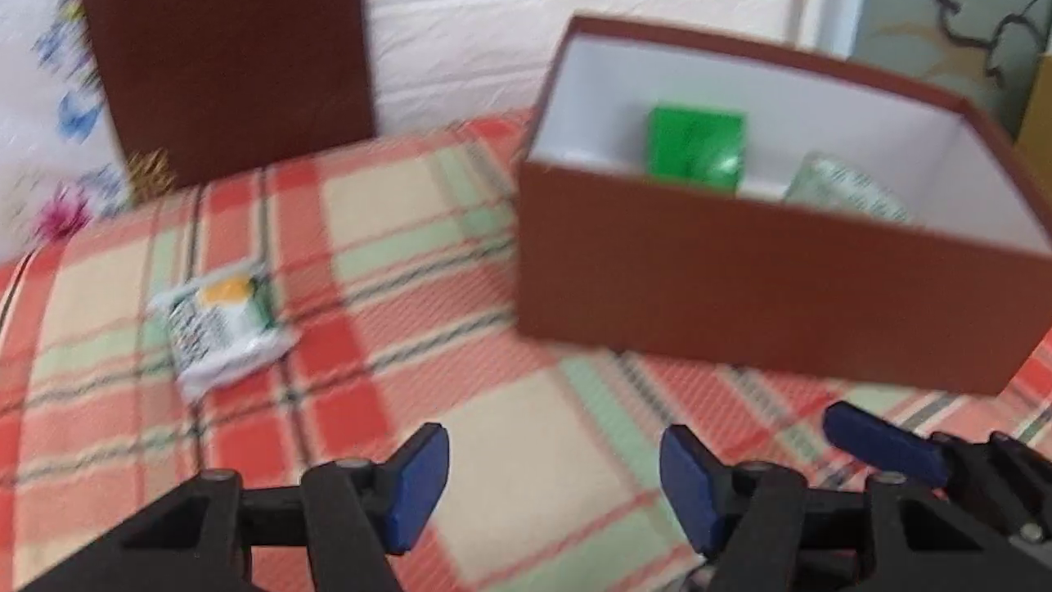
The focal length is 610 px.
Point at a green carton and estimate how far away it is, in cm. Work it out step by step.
Pixel: (699, 148)
Opposite edges: (645, 143), (745, 153)
Size in pixels = sqrt((745 - 645)^2 + (153 - 143)^2) = 100 px
Actual size ≈ 6.3 cm
Distance = focal length * actual size / size in pixels = 610 * 6.3 / 100 = 38.4 cm
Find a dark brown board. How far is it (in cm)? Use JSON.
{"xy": [225, 5], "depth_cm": 33.7}
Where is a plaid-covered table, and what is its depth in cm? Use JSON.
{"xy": [119, 341], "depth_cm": 27.6}
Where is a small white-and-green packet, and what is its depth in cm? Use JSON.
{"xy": [221, 332], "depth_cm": 26.2}
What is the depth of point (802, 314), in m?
0.252
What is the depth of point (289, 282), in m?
0.316
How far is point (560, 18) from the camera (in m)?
0.493
